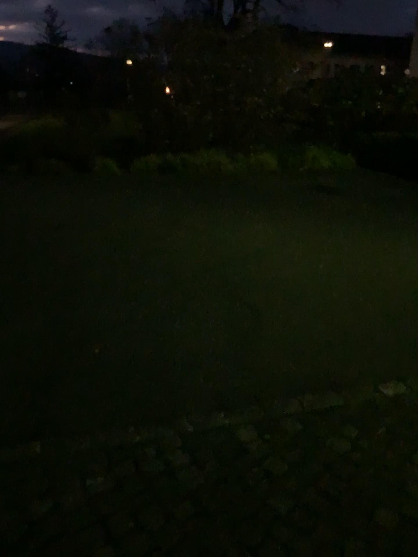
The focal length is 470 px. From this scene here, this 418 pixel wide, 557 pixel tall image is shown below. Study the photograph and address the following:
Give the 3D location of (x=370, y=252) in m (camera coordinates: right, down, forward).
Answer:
(1.51, -0.19, 4.34)

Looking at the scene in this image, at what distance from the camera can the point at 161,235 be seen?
471cm

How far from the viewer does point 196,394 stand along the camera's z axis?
2.32 m

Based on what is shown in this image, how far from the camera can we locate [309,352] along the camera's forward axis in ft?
8.81

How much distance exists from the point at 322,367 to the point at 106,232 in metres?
2.91

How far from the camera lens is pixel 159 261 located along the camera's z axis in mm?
4000

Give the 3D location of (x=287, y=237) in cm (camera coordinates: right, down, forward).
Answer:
(79, -35, 467)

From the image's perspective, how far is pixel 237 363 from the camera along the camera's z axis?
2.57m

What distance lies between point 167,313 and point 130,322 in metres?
0.26

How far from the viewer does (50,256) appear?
160 inches

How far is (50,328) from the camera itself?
9.41 ft

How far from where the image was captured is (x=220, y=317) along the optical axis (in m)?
3.07

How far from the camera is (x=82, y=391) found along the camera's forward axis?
2301 mm

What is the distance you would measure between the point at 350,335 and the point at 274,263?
125 centimetres

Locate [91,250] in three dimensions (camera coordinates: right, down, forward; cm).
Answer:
(-106, -20, 424)

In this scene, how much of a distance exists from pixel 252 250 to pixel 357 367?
76.3 inches
